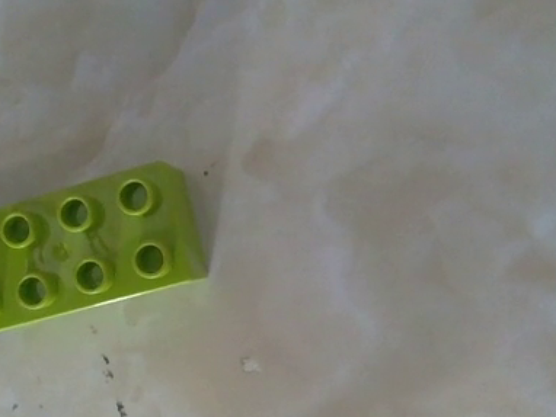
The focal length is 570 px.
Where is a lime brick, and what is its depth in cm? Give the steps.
Location: (74, 268)
Edges: (59, 191), (90, 306)
Size in the image = √((90 - 59)² + (306 - 191)²) = 119 px
Physical size ≈ 3.0 cm
Depth = focal length · physical size / size in the image = 570 · 3.0 / 119 = 14.4 cm
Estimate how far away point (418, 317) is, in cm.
15.4
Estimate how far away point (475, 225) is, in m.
0.152
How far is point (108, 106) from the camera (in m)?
0.164
